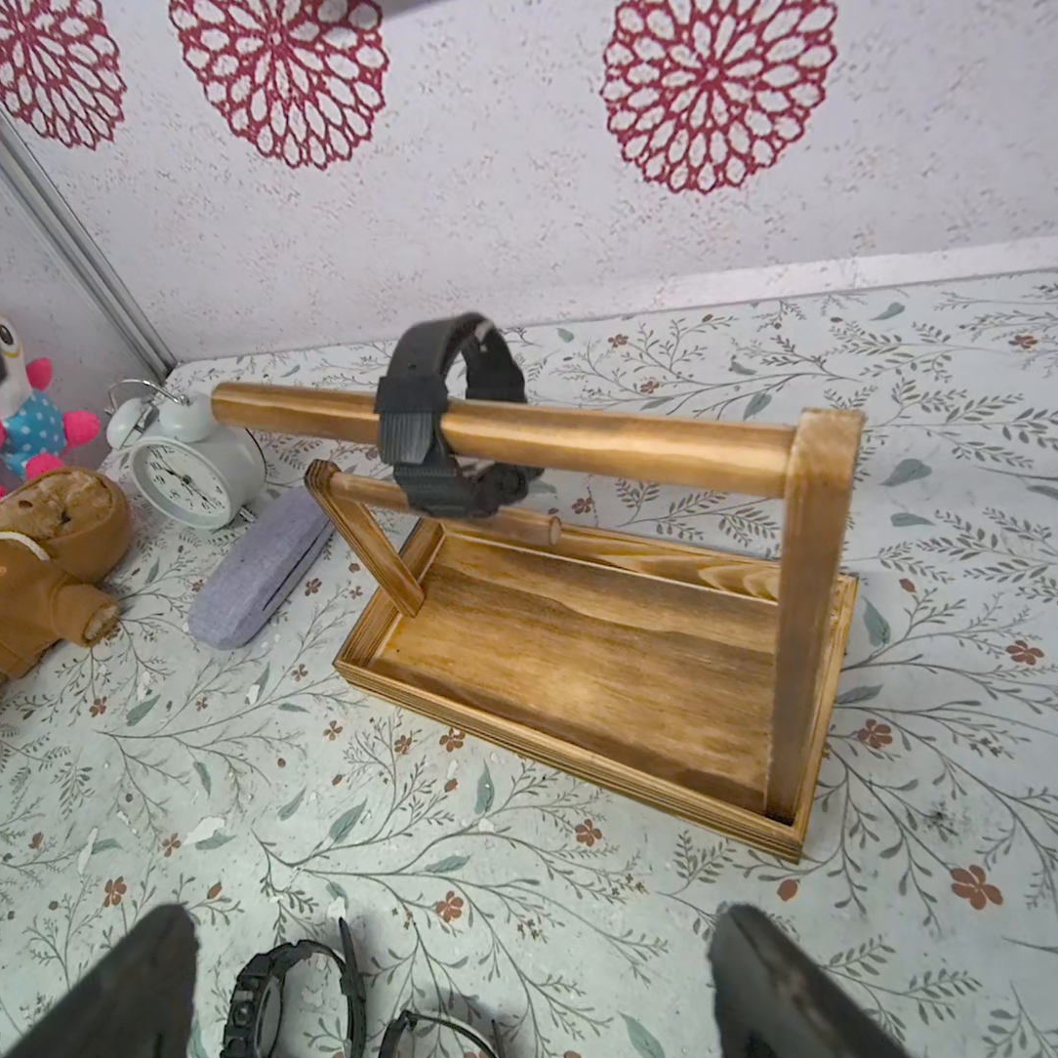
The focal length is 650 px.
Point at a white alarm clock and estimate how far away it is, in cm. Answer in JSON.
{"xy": [192, 461], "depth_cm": 57.9}
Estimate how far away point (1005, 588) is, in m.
0.371
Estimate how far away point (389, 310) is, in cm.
75.7
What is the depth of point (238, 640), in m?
0.525
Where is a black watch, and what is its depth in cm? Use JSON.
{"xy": [453, 494], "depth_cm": 23.8}
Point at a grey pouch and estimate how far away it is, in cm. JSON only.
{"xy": [258, 575], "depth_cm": 53.8}
